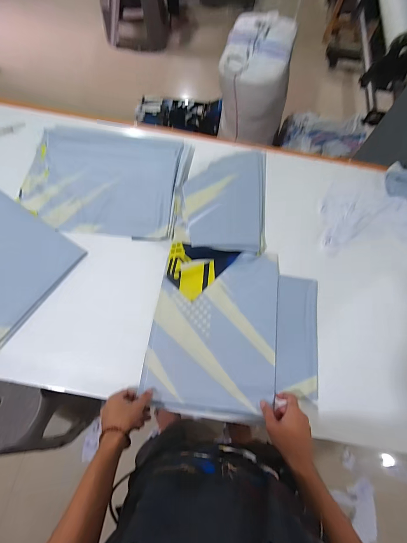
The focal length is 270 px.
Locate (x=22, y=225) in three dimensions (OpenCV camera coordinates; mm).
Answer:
(-515, -129, 772)

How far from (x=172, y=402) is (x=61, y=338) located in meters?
0.352

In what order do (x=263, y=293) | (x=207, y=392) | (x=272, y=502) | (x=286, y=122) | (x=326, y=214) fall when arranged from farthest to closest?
1. (x=286, y=122)
2. (x=326, y=214)
3. (x=263, y=293)
4. (x=207, y=392)
5. (x=272, y=502)

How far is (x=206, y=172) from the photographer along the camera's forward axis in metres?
0.786

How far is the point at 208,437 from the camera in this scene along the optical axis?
4.115ft

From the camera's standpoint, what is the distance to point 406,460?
3.951 ft

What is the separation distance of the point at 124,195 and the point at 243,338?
0.494 meters

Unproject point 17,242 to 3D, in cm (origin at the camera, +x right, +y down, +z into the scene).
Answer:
(-51.9, -8.2, 75.9)

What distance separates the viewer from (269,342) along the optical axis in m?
0.647

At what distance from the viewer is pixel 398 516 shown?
118.2 centimetres

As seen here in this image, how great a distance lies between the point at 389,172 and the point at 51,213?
3.218ft

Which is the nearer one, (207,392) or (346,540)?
(346,540)

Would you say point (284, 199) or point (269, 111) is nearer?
point (284, 199)

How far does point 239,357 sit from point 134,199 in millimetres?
496

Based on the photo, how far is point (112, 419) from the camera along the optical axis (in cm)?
49.9

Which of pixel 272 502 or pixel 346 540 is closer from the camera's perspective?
pixel 272 502

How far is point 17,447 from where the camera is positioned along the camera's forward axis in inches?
34.83

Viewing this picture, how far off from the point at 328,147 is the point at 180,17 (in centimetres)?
164.9

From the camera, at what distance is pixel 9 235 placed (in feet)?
2.453

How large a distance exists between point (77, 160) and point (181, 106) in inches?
42.75

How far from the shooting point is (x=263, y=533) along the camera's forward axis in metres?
0.278

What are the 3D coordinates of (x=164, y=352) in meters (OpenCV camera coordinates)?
(-0.090, 0.190, 0.638)

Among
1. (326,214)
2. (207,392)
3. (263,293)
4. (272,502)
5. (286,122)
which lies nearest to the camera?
(272,502)
